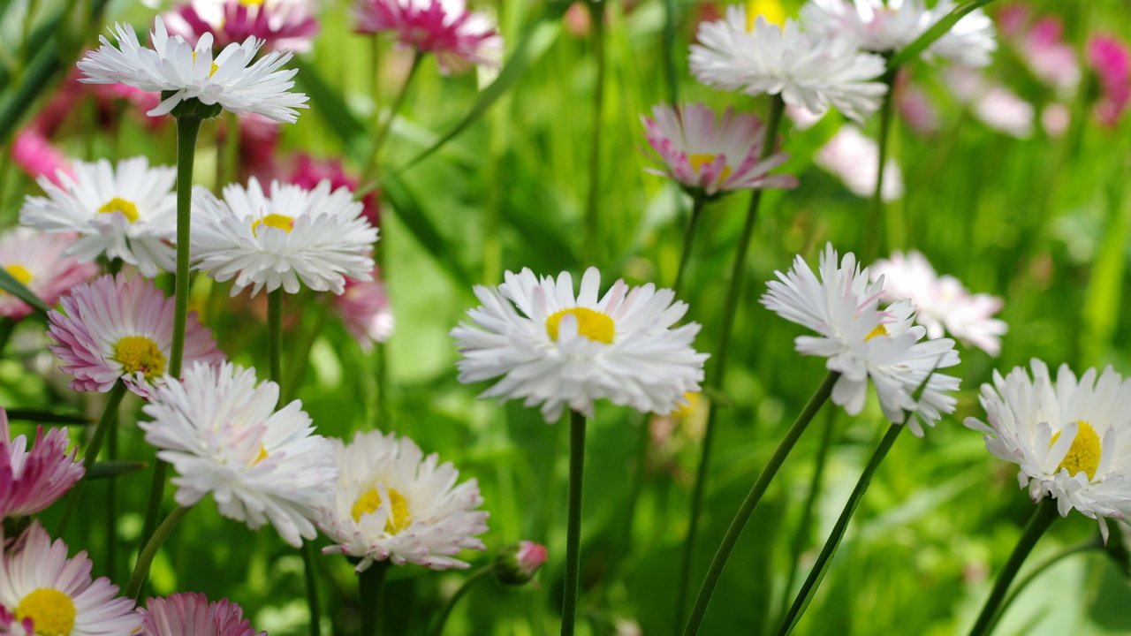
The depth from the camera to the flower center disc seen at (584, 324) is 24.8 cm.
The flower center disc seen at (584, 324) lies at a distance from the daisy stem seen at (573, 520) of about 3.2 cm.
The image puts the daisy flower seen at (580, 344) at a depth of 23.6 cm.
